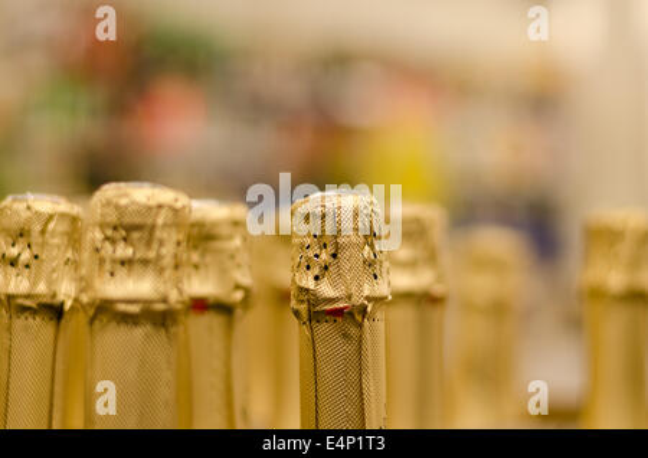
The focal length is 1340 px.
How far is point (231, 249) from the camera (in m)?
0.563
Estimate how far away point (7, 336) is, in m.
0.502
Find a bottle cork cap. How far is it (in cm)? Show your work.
Location: (337, 252)
Endpoints: (337, 192), (337, 308)
Span in the image = 308 - 192 = 116 px
Real span ~ 4.1 cm
Distance from the camera = focal length * real span / span in the image = 1340 * 4.1 / 116 = 47.4 cm
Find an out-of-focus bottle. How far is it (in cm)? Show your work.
Location: (136, 307)
Endpoints: (136, 183), (136, 425)
Span in the image = 425 - 183 = 242 px
Real span ~ 8.9 cm
Distance from the camera = focal length * real span / span in the image = 1340 * 8.9 / 242 = 49.3 cm
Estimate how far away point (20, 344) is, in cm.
50.1
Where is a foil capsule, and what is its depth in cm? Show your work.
Location: (340, 310)
Endpoints: (334, 192), (343, 425)
Span in the image = sqrt((343 - 334)**2 + (425 - 192)**2) = 233 px
Real span ~ 8.2 cm
Distance from the camera = focal length * real span / span in the image = 1340 * 8.2 / 233 = 47.2 cm
